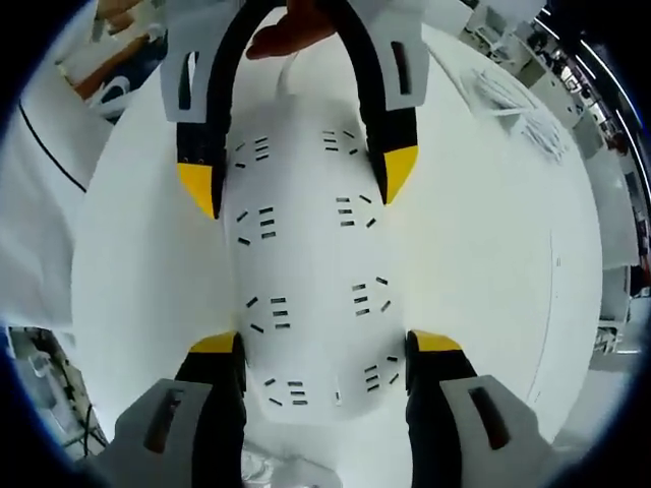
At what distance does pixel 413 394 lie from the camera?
63mm

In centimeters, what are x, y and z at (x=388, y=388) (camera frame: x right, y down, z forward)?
(3.6, 8.3, 9.8)

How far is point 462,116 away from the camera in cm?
17.1

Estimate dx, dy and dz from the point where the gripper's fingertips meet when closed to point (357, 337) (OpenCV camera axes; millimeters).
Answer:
(5, -8, -28)

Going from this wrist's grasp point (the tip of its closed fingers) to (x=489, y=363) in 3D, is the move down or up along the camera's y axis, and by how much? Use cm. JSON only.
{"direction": "down", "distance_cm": 5.5}

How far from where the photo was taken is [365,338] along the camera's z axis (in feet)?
0.33

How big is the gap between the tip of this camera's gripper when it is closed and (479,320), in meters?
0.12

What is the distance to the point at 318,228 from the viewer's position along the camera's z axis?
10.7 cm

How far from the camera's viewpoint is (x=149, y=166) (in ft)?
0.43

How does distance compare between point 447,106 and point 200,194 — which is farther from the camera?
point 447,106

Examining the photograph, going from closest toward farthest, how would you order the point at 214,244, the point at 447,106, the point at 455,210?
the point at 214,244 → the point at 455,210 → the point at 447,106

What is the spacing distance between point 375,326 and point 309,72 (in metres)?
0.22

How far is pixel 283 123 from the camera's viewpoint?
0.12 m

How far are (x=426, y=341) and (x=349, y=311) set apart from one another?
0.135 ft

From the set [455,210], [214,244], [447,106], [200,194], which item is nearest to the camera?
[200,194]

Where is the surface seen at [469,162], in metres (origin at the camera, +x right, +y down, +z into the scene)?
(0.136, -0.077, 0.159)

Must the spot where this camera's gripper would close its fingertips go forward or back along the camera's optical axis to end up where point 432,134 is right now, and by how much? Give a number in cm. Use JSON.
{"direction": "forward", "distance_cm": 3.1}

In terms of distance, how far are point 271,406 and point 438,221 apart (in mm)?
166

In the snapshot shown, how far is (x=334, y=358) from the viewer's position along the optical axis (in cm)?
9.5

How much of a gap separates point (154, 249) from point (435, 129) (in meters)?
0.26

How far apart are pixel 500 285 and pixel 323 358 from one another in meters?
0.17

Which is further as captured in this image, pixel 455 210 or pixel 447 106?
pixel 447 106

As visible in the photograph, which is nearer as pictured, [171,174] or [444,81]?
[171,174]

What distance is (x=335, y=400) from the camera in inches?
3.60

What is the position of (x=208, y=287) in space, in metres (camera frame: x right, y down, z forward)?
(-0.076, 0.028, 0.122)

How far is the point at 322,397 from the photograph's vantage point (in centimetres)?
9.1

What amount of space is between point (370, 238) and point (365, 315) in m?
0.04
